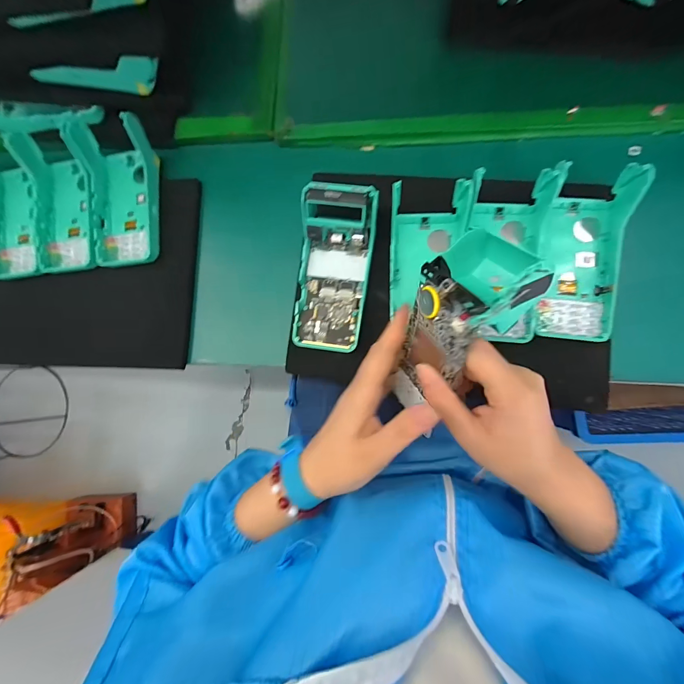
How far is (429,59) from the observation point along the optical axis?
15.61 inches

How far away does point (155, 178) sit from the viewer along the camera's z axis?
0.41 meters

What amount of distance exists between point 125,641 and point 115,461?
55.29 inches

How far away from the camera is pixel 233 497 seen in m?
0.32

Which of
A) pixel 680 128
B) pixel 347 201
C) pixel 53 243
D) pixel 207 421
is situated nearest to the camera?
pixel 347 201

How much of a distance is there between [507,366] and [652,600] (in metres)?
0.20

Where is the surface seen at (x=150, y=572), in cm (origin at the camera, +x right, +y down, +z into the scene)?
(-17.7, 21.3, 29.9)

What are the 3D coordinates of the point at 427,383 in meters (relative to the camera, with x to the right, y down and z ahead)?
(0.066, 0.032, 0.248)

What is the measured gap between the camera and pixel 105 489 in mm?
1320

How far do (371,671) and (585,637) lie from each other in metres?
0.14

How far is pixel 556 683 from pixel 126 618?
315mm

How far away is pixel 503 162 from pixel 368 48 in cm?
22.3

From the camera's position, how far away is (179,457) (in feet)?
4.99

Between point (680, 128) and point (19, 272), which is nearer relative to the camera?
point (680, 128)

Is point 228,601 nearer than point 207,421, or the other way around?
point 228,601

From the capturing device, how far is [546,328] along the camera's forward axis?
1.114ft

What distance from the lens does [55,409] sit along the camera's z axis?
4.133 ft

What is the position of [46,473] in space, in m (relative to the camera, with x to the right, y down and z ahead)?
(-1.098, 0.490, 1.200)

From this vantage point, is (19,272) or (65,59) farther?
(19,272)

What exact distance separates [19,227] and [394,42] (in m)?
0.56

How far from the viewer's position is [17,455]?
3.897ft

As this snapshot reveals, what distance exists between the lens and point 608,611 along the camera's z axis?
20.9 centimetres

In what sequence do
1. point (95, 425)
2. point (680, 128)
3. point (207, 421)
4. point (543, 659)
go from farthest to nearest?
point (207, 421) > point (95, 425) > point (680, 128) > point (543, 659)
